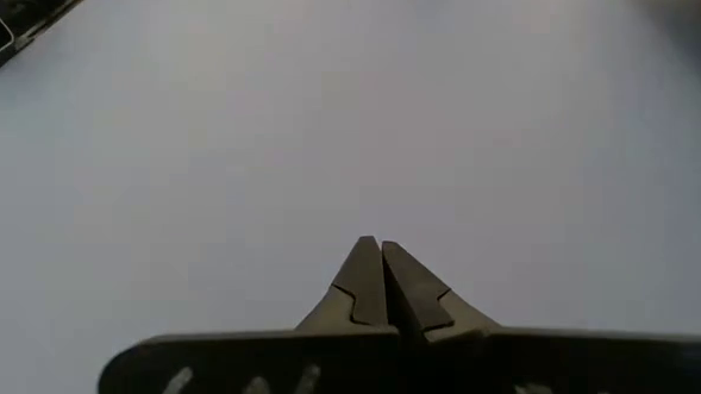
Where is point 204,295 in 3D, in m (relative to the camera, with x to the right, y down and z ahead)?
(-0.065, 0.044, 0.169)

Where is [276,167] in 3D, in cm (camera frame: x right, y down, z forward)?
(-4.2, -1.7, 21.8)

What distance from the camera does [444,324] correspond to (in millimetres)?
62

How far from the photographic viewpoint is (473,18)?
31.1 centimetres

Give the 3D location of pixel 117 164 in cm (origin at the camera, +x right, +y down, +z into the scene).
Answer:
(-14.1, -1.9, 23.0)

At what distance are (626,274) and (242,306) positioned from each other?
16.2cm

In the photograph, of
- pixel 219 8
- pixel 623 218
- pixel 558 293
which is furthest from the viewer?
pixel 219 8

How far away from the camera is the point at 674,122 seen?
0.720ft

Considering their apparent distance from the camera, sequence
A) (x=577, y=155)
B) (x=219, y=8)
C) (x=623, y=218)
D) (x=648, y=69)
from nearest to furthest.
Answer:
(x=623, y=218) → (x=577, y=155) → (x=648, y=69) → (x=219, y=8)

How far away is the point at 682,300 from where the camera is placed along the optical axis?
0.15m

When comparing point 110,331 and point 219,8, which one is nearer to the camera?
point 110,331

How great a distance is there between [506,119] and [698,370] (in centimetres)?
21.0

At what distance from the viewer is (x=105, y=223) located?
19.9 centimetres

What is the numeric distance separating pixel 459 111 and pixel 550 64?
0.08 m

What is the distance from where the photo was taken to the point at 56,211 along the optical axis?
207 millimetres

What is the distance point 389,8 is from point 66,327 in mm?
318

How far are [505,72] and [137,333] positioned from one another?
262mm

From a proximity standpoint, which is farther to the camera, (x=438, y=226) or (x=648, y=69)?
(x=648, y=69)

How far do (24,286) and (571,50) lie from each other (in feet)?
1.17

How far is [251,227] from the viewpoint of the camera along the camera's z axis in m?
0.19

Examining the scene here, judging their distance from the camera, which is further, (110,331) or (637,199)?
(637,199)

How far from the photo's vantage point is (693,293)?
155 millimetres

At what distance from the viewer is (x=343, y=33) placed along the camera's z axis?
1.013 feet
